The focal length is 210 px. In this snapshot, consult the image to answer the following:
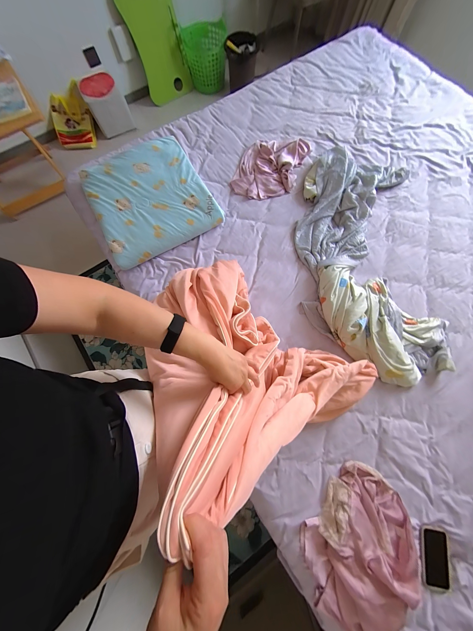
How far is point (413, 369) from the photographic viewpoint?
2.350 ft

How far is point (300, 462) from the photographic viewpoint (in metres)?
0.693

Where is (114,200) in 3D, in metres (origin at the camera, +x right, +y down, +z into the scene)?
(-0.470, -0.441, 0.805)

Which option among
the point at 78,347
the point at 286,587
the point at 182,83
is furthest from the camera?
the point at 182,83

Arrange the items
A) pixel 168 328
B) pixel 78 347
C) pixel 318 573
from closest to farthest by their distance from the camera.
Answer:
pixel 168 328, pixel 318 573, pixel 78 347

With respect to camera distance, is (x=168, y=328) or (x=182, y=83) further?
(x=182, y=83)

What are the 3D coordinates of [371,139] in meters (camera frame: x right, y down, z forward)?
(0.686, -0.900, 1.068)

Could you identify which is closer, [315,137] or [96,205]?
[96,205]

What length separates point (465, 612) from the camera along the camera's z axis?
58.1 centimetres

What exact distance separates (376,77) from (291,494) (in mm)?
2096

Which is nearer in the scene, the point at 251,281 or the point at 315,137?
the point at 251,281

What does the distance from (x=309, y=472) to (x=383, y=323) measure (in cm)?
56.1

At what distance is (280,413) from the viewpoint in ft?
1.809

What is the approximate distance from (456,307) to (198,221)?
1.078m

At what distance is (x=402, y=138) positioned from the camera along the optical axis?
106.7cm

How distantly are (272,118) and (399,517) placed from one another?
1.726 m

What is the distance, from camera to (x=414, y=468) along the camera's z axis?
0.679 meters

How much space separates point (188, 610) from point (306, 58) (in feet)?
6.992

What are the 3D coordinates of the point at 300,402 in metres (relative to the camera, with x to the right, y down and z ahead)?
(0.183, 0.249, 0.599)

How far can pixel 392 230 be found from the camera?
0.925 meters

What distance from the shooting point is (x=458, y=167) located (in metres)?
1.010

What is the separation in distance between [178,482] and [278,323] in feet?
2.006

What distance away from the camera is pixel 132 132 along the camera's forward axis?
1.478 meters
